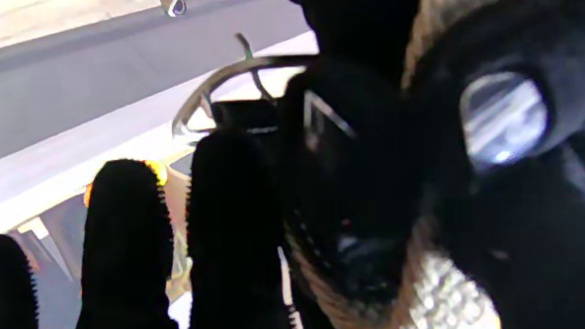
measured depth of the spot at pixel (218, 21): 673 millimetres.
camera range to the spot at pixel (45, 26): 460 millimetres.
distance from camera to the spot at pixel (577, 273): 68 millimetres.
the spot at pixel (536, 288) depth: 69 millimetres.
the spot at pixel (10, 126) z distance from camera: 419 millimetres.
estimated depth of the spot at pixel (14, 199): 391 millimetres.
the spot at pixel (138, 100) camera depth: 529 millimetres.
